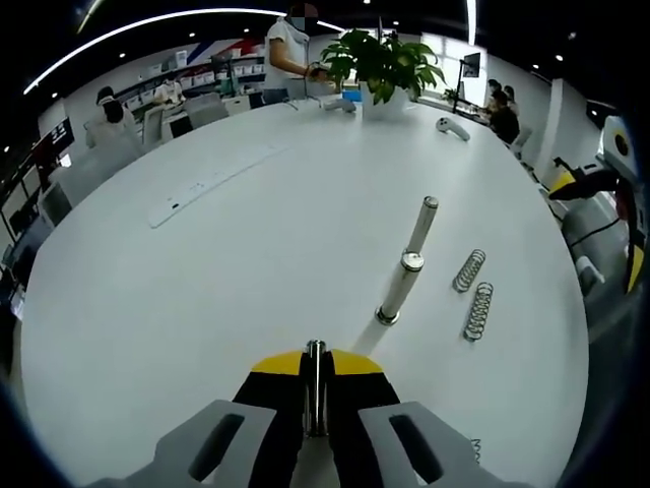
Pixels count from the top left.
1. Relative to the camera, is the spot at pixel (273, 211) farther off than the spot at pixel (195, 125)? (yes/no)
No.
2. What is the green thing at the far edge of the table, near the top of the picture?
It is a leafy potted plant.
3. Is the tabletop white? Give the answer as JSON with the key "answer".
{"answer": "yes"}
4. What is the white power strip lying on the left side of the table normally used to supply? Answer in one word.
Electricity
5. Of the spot at pixel (203, 104) and the slim silver metal pin seen at (316, 391), which lies nearer to the camera? Reply in plain English.
The slim silver metal pin seen at (316, 391) is closest.
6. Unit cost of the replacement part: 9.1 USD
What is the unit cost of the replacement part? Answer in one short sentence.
The replacement part costs 9.1 USD per unit.
